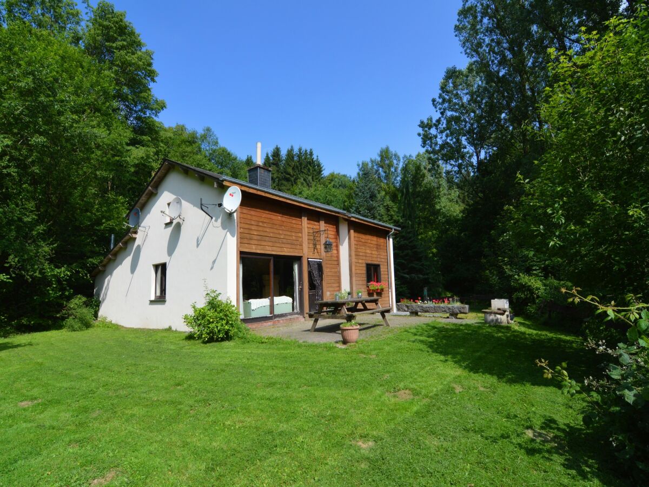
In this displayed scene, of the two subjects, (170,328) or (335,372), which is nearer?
(335,372)

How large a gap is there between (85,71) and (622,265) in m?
22.7

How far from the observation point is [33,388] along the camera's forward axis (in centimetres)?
502

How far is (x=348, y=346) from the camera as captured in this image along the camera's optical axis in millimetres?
6965

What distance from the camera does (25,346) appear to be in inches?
366

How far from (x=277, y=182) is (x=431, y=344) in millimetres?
43753

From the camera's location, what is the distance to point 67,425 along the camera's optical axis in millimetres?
3631

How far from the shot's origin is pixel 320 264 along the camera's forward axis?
42.4ft

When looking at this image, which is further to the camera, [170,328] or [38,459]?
[170,328]

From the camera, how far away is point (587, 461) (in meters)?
2.81

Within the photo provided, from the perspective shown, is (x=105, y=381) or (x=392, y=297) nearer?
(x=105, y=381)

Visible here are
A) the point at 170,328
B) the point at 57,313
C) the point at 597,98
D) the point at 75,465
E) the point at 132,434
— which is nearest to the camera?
the point at 75,465

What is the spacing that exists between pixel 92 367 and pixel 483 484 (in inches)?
255

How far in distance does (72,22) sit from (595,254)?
102 feet

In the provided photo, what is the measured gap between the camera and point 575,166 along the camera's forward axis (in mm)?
5449

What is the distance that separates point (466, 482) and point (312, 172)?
48.7 meters

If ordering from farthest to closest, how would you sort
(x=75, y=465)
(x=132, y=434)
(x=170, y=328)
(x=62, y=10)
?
1. (x=62, y=10)
2. (x=170, y=328)
3. (x=132, y=434)
4. (x=75, y=465)

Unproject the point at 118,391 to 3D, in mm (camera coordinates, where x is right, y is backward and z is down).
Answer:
(-2855, -4668, 2052)

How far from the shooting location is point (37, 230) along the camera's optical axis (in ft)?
39.7

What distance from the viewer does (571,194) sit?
5320mm

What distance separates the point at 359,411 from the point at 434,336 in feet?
16.3

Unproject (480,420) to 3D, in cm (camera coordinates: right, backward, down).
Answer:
(166, -357, 188)

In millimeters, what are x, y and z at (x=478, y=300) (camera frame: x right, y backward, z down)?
(9248, -20219, 3429)
